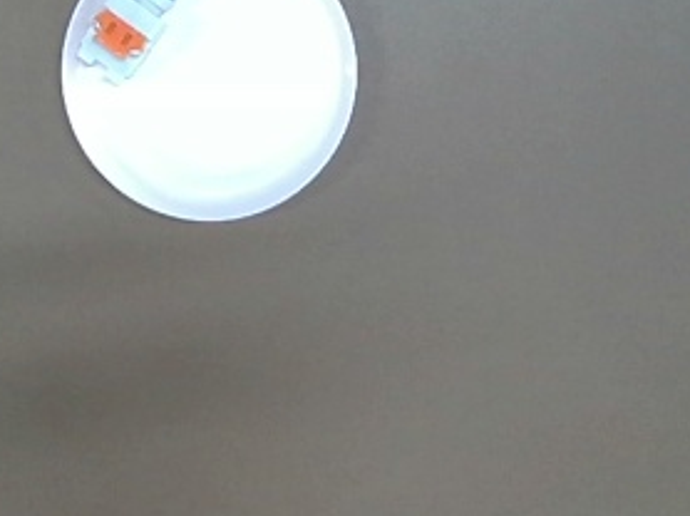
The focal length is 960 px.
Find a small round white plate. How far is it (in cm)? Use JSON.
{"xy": [232, 115], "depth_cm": 61.8}
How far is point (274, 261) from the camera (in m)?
0.631
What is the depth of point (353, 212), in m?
0.626
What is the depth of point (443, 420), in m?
0.643
